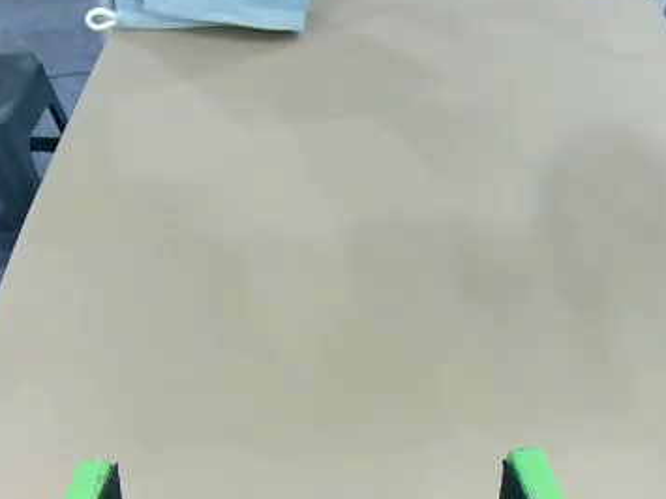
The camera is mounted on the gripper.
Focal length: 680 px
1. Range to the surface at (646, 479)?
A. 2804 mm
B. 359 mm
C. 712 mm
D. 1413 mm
B
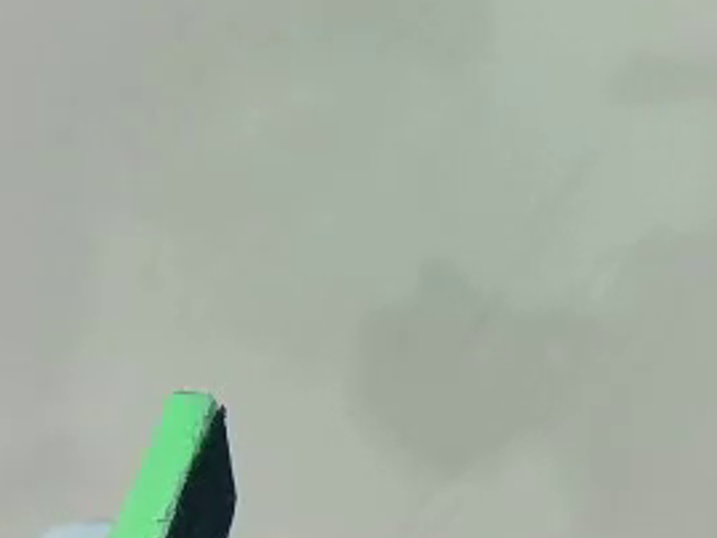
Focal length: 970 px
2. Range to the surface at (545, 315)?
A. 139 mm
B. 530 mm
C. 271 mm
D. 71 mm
C
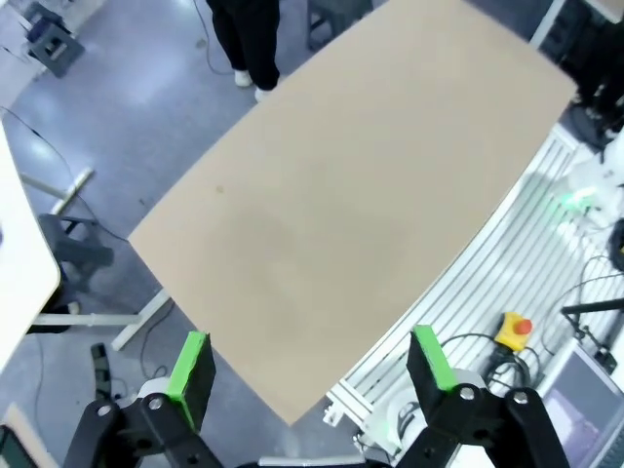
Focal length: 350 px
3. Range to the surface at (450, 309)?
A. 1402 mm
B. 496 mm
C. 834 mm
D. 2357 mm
C
